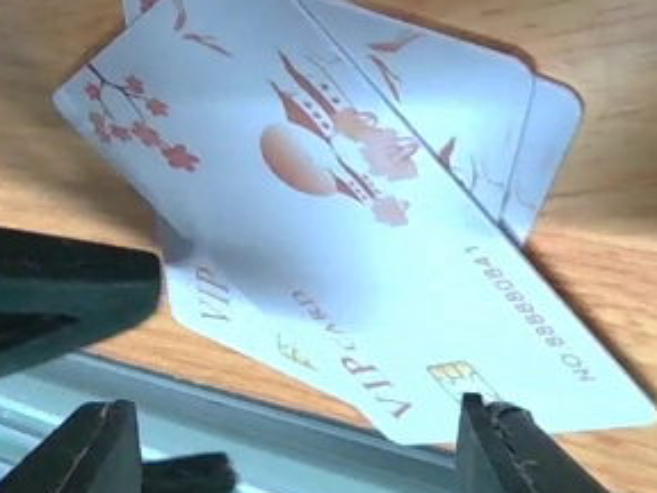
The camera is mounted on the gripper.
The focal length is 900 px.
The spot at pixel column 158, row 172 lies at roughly 14.0 centimetres from the camera.
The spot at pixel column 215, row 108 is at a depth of 12.2 centimetres.
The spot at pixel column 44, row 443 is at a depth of 8.3 centimetres.
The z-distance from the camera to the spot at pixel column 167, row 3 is 11.2 centimetres.
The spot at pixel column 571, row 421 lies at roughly 13.7 centimetres from the camera.
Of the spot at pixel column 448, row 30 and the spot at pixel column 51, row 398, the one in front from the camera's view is the spot at pixel column 448, row 30.
